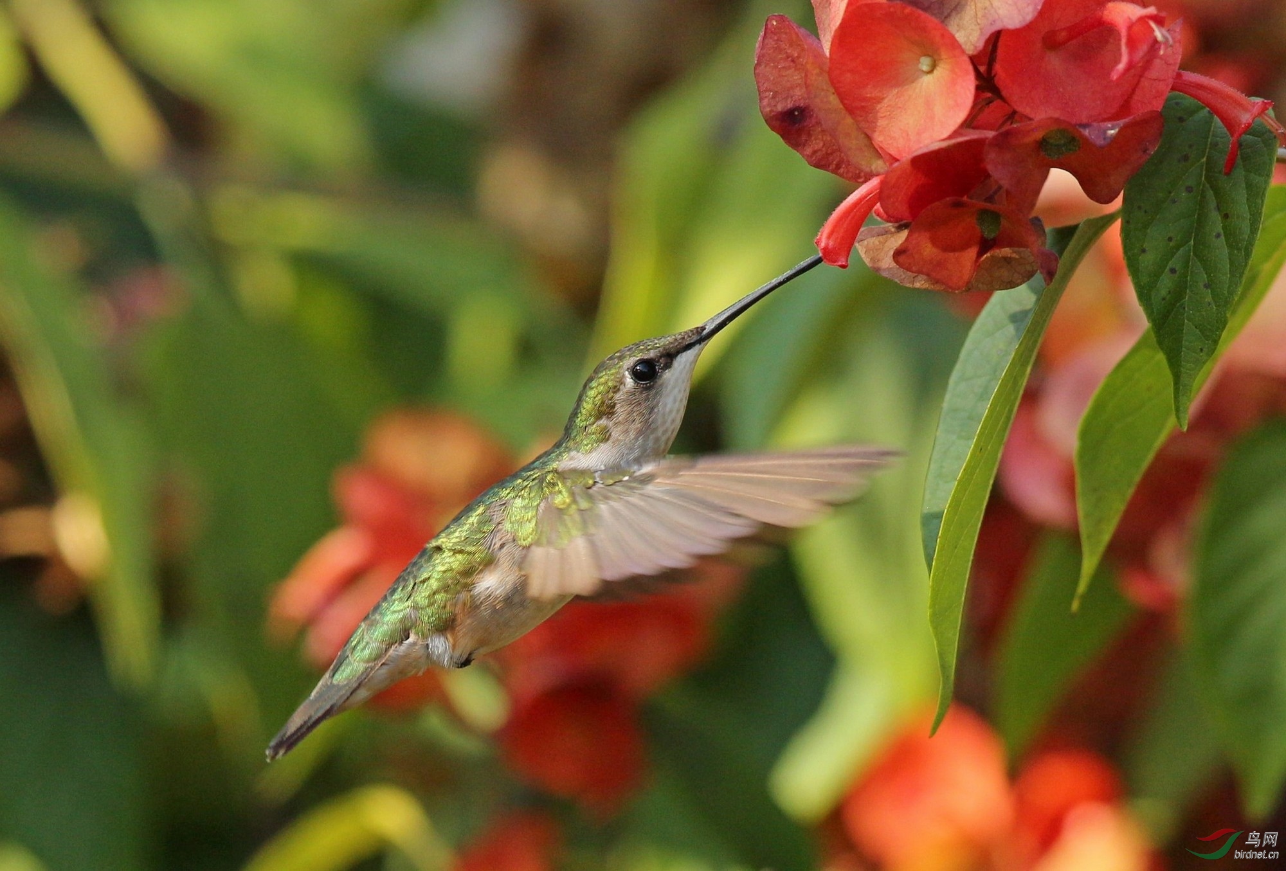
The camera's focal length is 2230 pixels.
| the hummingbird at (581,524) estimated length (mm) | 93 |
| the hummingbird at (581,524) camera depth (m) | 0.278 |
